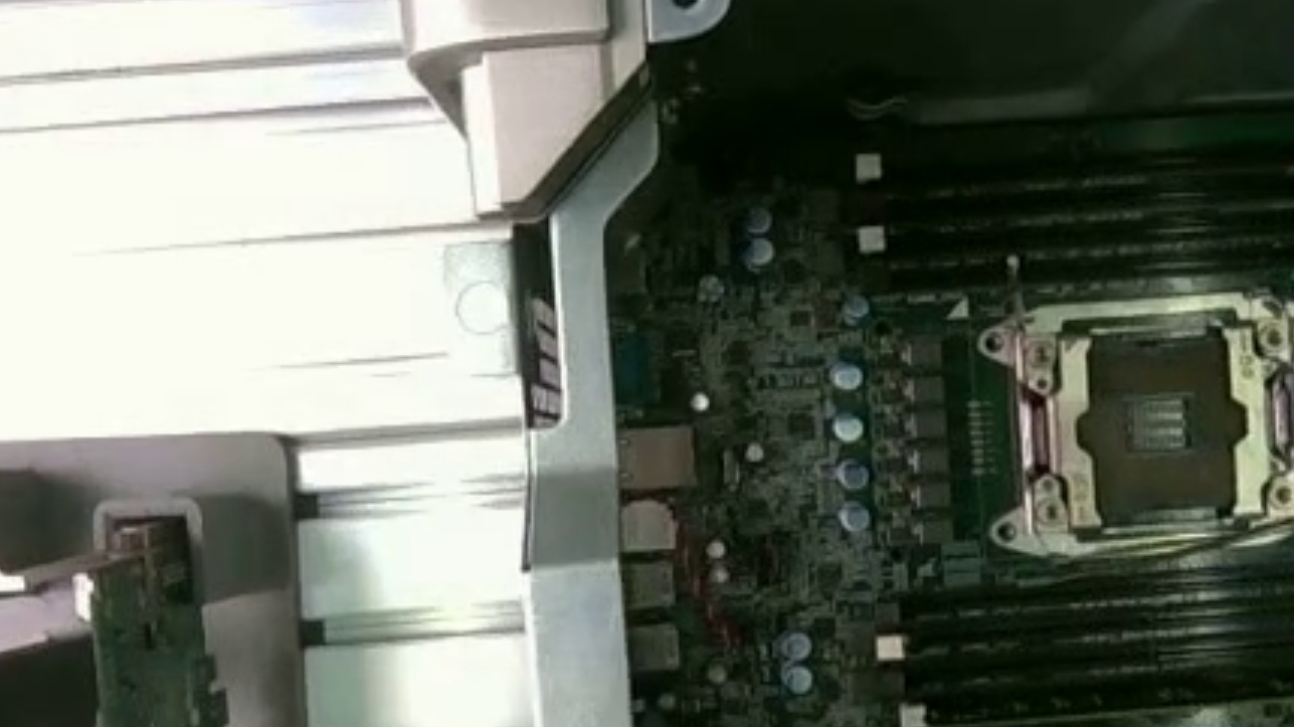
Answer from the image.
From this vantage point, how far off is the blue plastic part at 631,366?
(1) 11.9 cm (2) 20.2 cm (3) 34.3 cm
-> (3) 34.3 cm
